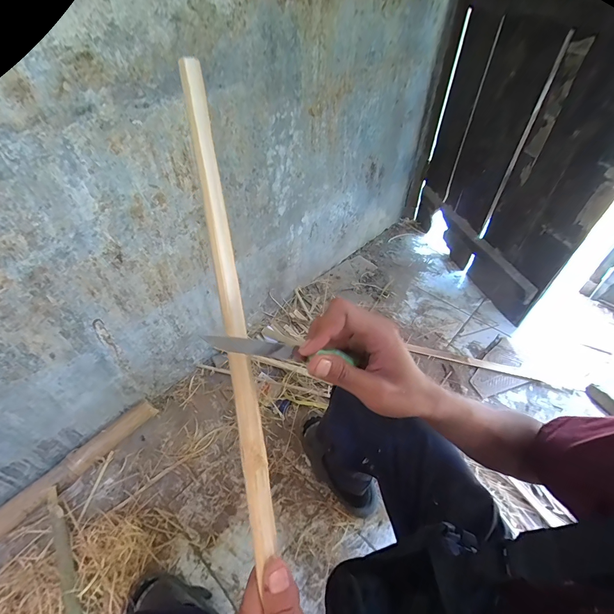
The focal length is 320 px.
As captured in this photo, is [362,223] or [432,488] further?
[362,223]

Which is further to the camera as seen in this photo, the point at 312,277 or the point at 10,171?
the point at 312,277

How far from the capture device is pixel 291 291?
1379 mm

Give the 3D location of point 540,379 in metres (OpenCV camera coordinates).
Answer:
(0.838, 0.261, 1.157)

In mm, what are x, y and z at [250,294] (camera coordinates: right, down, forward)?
(-210, -48, 1190)

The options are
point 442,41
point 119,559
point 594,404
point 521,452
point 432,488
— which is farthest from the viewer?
point 442,41

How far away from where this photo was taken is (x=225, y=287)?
25.8 cm

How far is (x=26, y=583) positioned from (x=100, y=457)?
11.19 inches

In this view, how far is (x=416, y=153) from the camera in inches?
63.94

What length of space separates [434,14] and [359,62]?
1.763ft

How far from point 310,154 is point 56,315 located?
2.768 ft

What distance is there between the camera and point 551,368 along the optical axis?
119.1 centimetres

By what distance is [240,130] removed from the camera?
32.34 inches

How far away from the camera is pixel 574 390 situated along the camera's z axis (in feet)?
3.691

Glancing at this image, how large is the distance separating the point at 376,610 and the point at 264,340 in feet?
2.980

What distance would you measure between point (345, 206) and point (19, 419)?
126.5 cm

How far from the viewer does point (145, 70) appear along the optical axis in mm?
612

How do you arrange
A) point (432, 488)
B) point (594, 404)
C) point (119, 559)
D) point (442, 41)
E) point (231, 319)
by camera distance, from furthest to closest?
point (442, 41) → point (594, 404) → point (119, 559) → point (432, 488) → point (231, 319)

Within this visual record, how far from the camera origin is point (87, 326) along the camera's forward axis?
78.3 centimetres

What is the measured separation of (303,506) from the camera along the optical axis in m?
0.872

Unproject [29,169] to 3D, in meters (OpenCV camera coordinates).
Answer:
(-0.482, -0.239, 0.560)

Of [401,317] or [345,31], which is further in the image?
[401,317]

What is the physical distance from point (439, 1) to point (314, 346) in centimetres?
166.9
